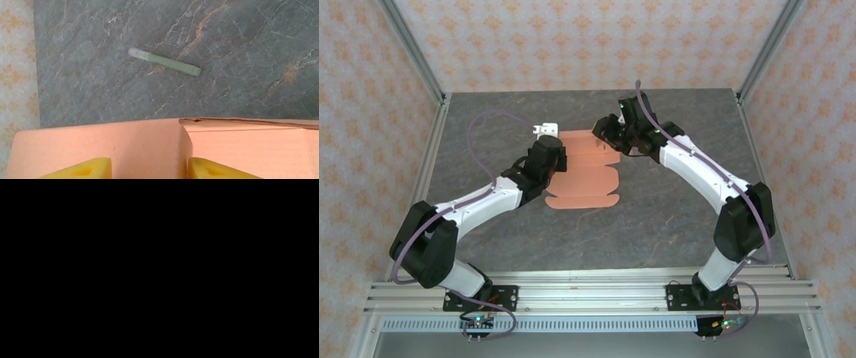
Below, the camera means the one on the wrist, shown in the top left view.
**I want to know the distance between the gripper fingertips and the thin grey-green stick located at (163, 61).
[a] 27 cm
[b] 18 cm**
a

